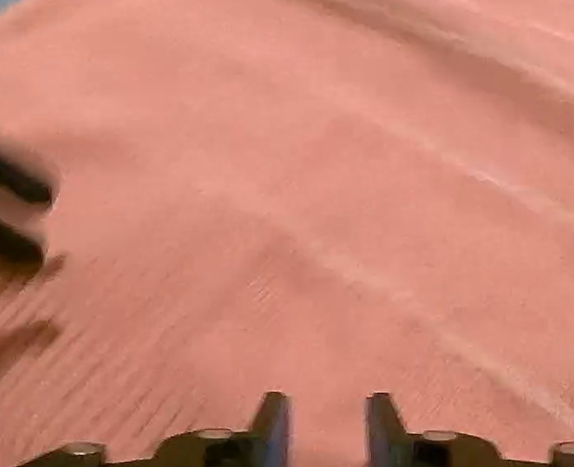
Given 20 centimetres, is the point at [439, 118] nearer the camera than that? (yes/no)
no
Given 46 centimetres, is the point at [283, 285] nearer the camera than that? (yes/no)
yes
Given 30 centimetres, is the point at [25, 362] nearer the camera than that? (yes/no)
yes
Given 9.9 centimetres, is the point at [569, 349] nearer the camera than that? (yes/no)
no
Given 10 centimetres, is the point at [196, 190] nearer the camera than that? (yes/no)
no
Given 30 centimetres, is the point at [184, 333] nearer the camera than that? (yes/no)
yes
